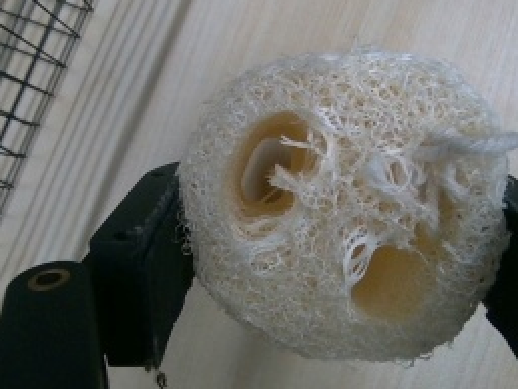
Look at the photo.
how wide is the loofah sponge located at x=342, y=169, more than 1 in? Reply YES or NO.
YES
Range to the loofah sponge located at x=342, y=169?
About 7.6 cm from the camera.
